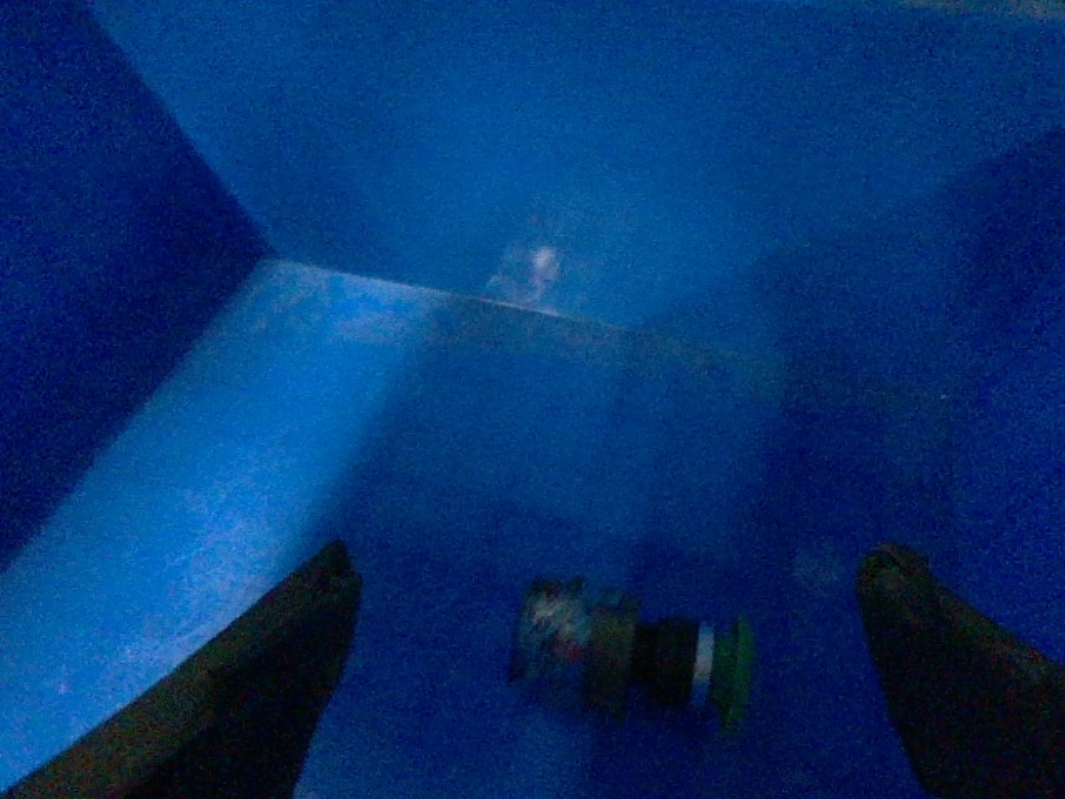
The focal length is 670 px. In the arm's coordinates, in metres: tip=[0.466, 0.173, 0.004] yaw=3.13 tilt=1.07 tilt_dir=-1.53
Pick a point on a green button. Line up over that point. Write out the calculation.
Green button: at (641, 653)
Going straight down, the gripper lands at: (618, 693)
Gap right in the picture: about 0.009 m
Gap up in the picture: about 0.014 m
Picture right, in the arm's axes = (cos(yaw), sin(yaw)) = (cos(3.13), sin(3.13)) = (-1.000, 0.012)
Picture up, in the arm's axes = (-sin(yaw), cos(yaw)) = (-0.012, -1.000)
Move = gap right * picture right + gap up * picture up = 0.009 * (-1.000, 0.012) + 0.014 * (-0.012, -1.000) = (-0.009, -0.014) m
Target = tip + move = (0.466, 0.173) + (-0.009, -0.014) = (0.457, 0.159) m
Length of the move = sqrt((-0.009)^2 + (-0.014)^2) = 0.017 m
Already lined up (within 0.02 m)? 0.017 < 0.02, so yes
